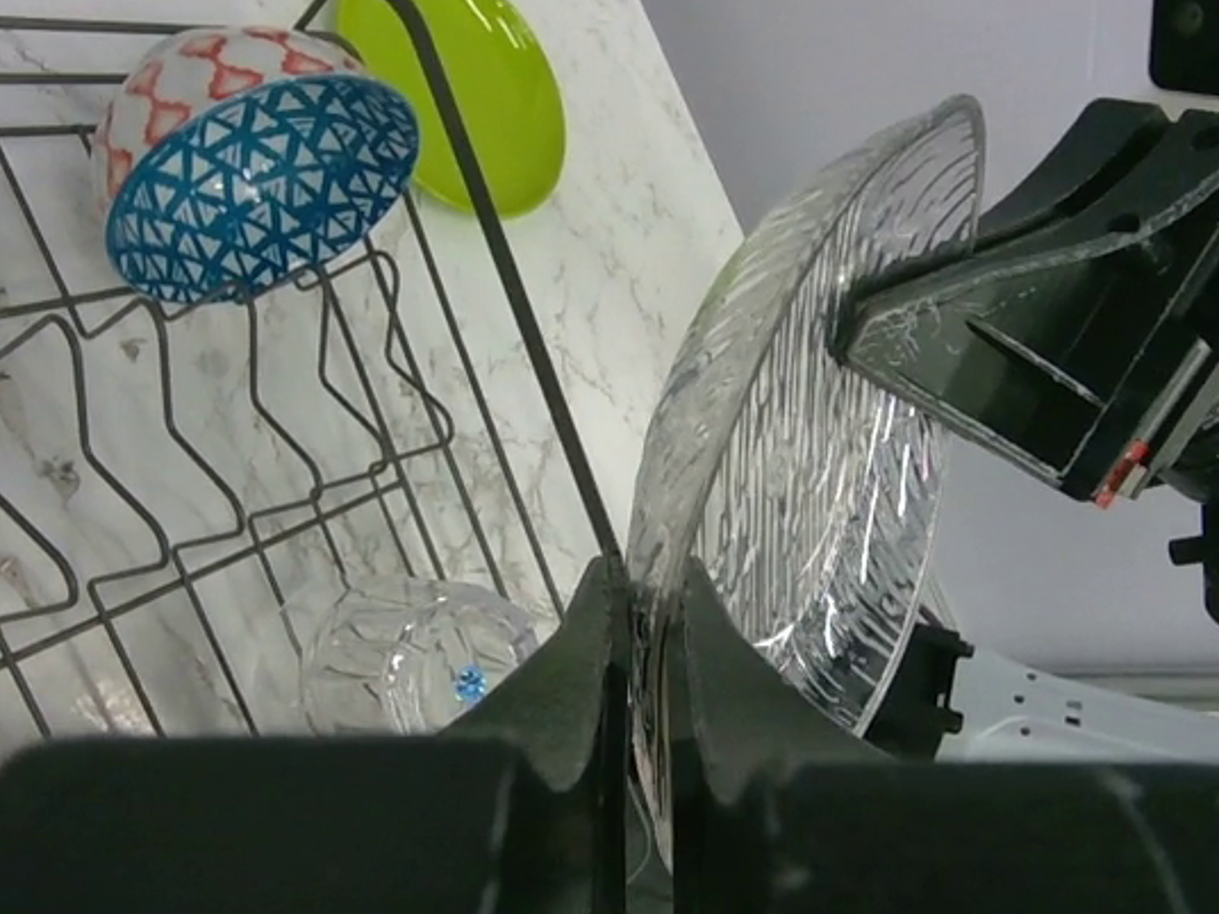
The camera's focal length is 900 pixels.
estimated width of the bowl near (249, 151): 11.3cm.
lens-to-dish rack distance: 34.8cm.
range to the plate near (506, 92): 51.7cm.
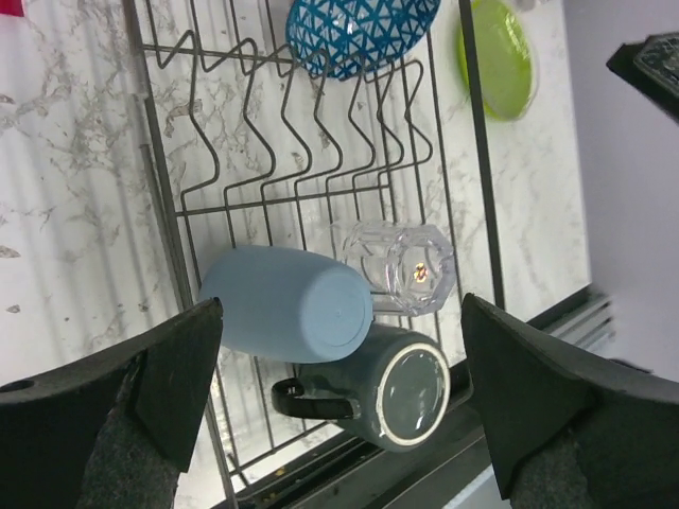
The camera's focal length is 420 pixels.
estimated width of the cup near (298, 306): 6.6cm.
lens-to-dish rack distance: 34.1cm.
range to the dark grey mug: 27.5cm.
